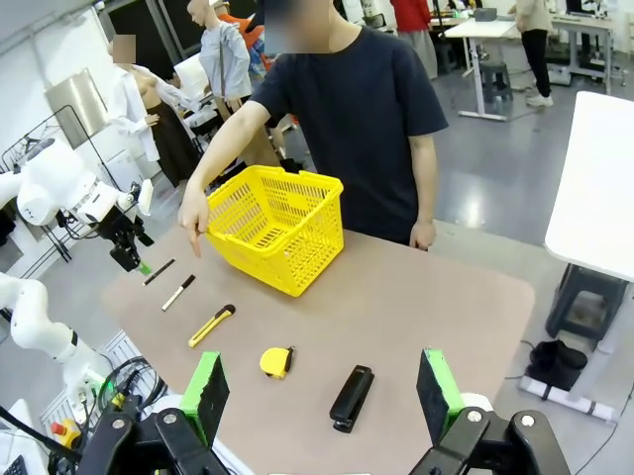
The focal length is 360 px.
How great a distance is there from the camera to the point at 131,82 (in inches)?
84.23

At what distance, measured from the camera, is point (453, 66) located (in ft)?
12.52

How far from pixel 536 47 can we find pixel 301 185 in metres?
2.89

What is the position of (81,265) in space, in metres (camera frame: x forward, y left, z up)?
(3.366, 2.484, -0.184)

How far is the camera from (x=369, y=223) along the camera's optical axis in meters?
0.99

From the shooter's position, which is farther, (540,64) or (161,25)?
(161,25)

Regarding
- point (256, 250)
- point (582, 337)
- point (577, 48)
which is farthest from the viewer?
point (577, 48)

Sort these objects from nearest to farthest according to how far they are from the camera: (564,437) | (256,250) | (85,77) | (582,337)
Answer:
(256,250)
(564,437)
(582,337)
(85,77)

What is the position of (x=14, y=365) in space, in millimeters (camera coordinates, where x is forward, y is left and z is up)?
(2397, 2753, -1084)

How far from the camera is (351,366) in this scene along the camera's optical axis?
681mm

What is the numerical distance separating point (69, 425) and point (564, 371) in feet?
5.78

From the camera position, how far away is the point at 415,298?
733 millimetres

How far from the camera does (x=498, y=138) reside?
100.96 inches

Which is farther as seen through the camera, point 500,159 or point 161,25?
point 161,25

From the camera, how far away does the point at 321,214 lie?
77.1 cm

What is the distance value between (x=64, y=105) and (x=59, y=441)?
3.75 metres

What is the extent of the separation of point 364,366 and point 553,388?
1009 mm

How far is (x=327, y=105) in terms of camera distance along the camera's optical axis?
2.617ft

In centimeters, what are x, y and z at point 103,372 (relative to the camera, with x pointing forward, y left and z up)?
(110.0, 74.8, -44.6)

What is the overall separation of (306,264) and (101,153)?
3.91m

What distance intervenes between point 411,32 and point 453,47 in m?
0.80

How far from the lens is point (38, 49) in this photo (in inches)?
106.22

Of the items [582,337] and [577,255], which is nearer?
[577,255]
